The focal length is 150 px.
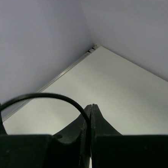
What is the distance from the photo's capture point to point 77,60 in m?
0.794

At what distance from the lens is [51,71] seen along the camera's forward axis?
2.518ft

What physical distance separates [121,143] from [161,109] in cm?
51.5

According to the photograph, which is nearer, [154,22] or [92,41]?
[154,22]

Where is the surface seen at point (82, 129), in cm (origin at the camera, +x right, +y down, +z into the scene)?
(-0.1, 2.5, 8.5)

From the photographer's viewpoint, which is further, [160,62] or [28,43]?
[28,43]

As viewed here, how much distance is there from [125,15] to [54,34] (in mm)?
323

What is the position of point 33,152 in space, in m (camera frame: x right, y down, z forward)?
(-0.010, 0.014, 0.032)

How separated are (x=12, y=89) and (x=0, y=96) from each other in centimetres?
5.4

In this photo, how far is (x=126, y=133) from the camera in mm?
469

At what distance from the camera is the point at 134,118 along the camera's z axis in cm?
48.9

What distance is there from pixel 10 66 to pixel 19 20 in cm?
18.4

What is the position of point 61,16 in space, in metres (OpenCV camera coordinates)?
(-0.096, -0.287, 0.658)

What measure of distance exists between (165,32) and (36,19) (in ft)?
1.554

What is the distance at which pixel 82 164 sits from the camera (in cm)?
6.1

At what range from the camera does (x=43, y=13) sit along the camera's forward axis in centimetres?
61.5

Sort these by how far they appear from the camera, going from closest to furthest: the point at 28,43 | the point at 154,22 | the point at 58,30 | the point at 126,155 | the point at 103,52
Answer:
the point at 126,155, the point at 154,22, the point at 28,43, the point at 58,30, the point at 103,52

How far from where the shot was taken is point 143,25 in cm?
45.9

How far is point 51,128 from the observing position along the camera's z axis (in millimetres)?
579

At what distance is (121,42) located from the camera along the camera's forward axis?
622 millimetres

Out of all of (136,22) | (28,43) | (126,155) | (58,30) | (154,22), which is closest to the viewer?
(126,155)

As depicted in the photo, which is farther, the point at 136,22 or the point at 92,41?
the point at 92,41

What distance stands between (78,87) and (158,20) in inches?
15.49
